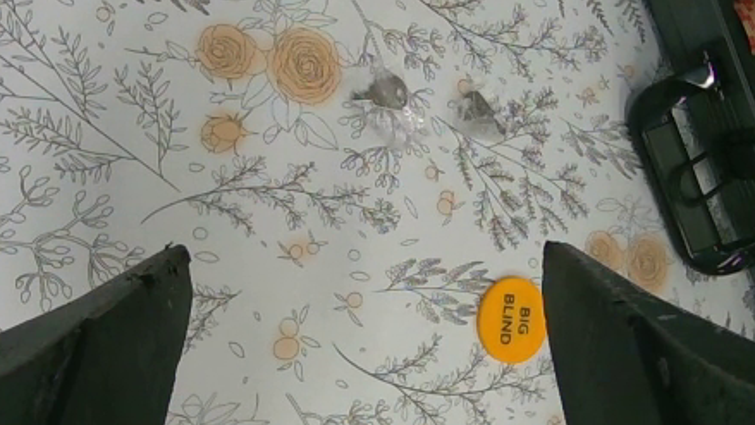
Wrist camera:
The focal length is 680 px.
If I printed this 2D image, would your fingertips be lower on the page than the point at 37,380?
no
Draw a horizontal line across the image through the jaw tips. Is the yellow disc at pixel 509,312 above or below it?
below
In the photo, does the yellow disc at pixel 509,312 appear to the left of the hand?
no
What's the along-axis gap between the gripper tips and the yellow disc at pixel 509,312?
11 cm
